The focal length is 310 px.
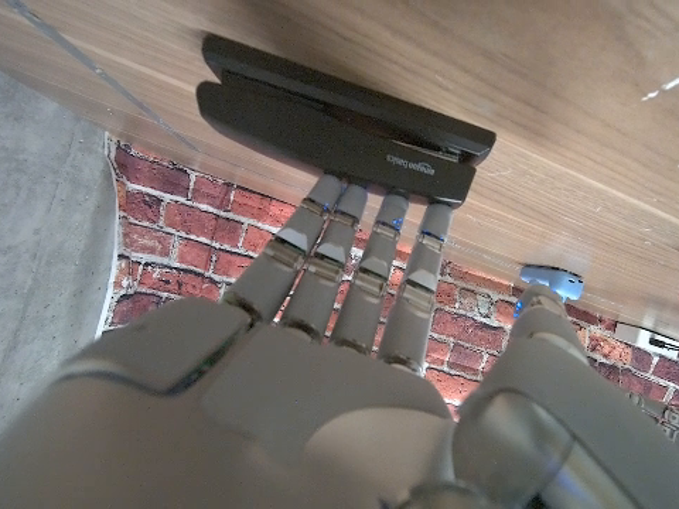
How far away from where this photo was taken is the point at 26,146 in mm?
501

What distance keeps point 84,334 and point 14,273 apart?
20.8cm

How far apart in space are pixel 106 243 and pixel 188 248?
0.151m

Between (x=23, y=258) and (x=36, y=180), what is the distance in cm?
11.8

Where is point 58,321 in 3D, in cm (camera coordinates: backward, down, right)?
(-66.2, 12.1, -53.2)

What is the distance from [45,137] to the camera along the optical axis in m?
0.525

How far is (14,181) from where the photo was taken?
1.648ft

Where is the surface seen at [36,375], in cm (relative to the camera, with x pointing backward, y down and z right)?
(-65.1, 21.2, -56.5)

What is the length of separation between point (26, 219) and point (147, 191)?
0.858ft

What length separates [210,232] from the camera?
801mm

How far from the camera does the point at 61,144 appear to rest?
1.808 feet

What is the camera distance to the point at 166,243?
2.586ft

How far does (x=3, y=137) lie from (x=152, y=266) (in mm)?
355

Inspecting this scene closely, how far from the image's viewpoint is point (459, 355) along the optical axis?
784 millimetres

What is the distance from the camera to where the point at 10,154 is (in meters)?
0.486

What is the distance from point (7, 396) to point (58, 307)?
15.3 cm

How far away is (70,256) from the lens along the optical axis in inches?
25.17

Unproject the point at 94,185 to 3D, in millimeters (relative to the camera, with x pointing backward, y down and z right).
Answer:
(-642, -117, -450)
